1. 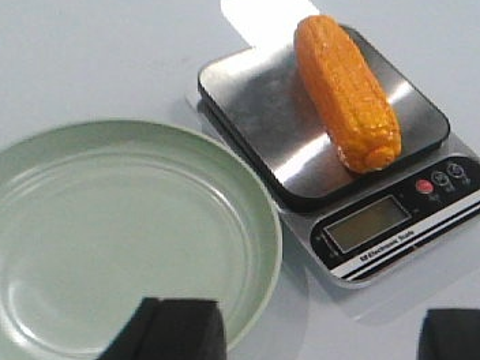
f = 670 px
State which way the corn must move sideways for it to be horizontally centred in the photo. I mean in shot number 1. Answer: Left.
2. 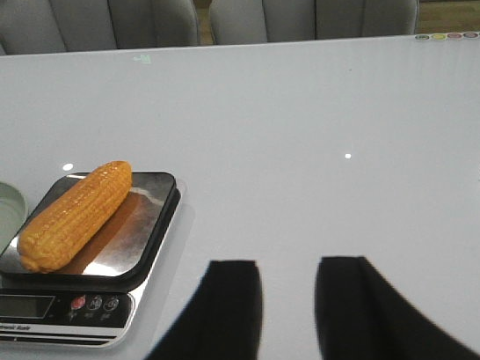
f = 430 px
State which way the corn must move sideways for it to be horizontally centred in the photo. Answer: Right.
